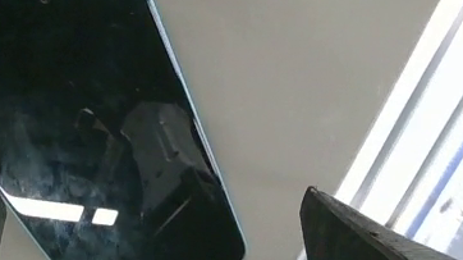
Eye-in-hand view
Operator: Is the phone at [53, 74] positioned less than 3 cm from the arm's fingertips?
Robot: no
